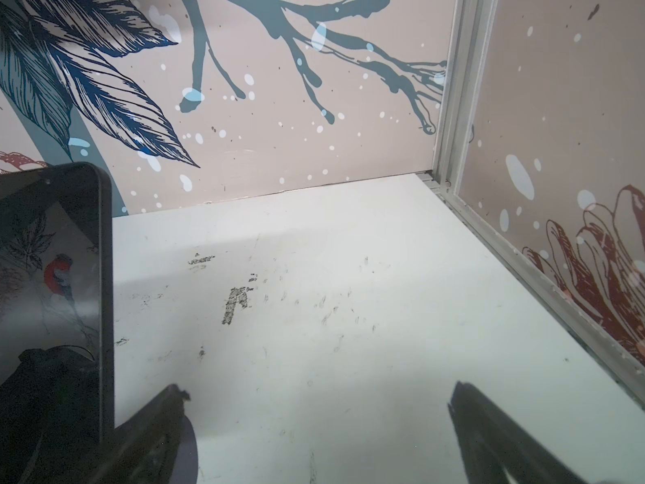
(1) how far is the phone at (x=32, y=355) away from the gripper tips
I need it in cm. Number only.
Solution: 13.3
